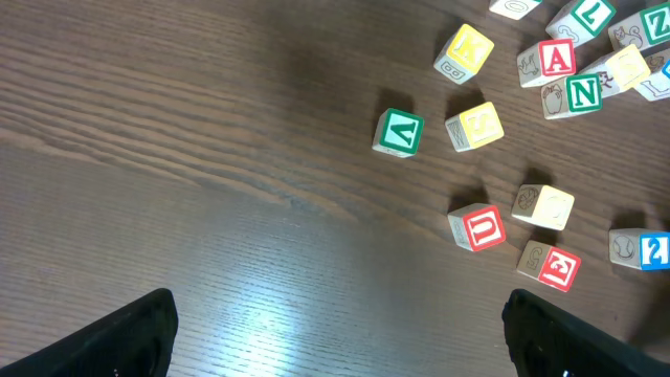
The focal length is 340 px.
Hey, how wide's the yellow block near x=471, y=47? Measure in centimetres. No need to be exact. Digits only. 3
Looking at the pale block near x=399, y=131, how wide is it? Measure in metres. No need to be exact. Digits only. 0.03
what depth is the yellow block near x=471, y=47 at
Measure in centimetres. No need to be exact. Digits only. 27
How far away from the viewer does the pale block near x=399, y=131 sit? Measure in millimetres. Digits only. 263
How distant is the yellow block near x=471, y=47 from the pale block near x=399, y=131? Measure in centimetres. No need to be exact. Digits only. 9
